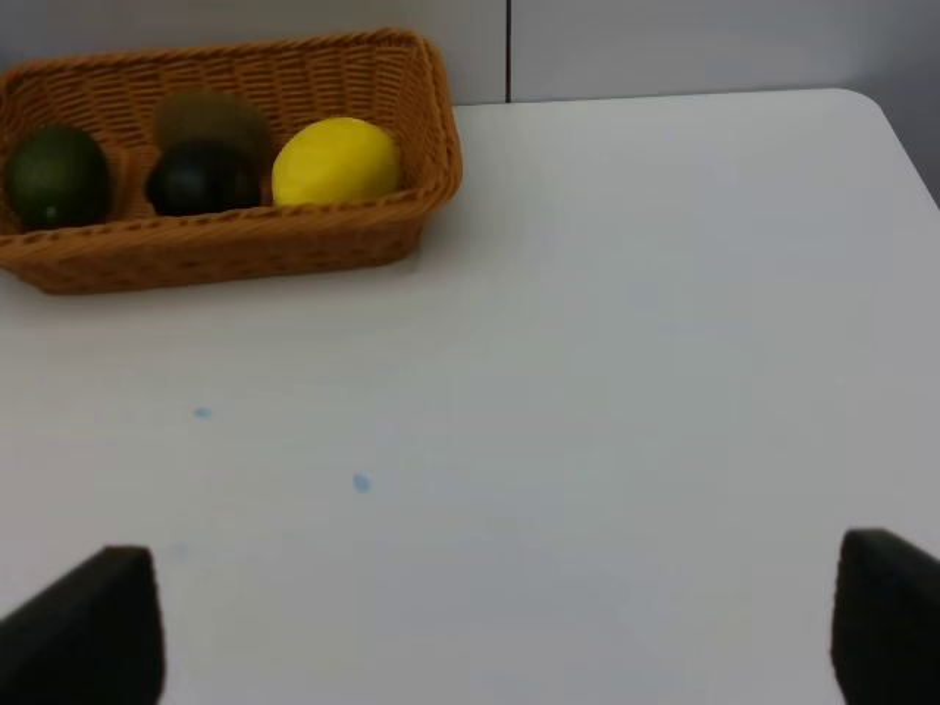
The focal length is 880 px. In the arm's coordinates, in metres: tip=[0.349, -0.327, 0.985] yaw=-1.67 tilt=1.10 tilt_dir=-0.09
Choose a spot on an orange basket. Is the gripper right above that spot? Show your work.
Orange basket: pixel (219, 248)
Spot straight below the gripper: below the picture
Offset right in the picture ~ -0.148 m
Offset up in the picture ~ 0.322 m
Picture right, in the arm's axes = (cos(yaw), sin(yaw)) = (cos(-1.67), sin(-1.67)) = (-0.099, -0.995)
Picture up, in the arm's axes = (-sin(yaw), cos(yaw)) = (0.995, -0.099)
Move = offset right * picture right + offset up * picture up = -0.148 * (-0.099, -0.995) + 0.322 * (0.995, -0.099) = (0.335, 0.115) m
Goal = tip + move = (0.349, -0.327) + (0.335, 0.115) = (0.684, -0.212) m
Distance to move = sqrt(0.335**2 + 0.115**2) = 0.354 m
Lined up (within 0.02 m)? 0.354 >= 0.02, so no
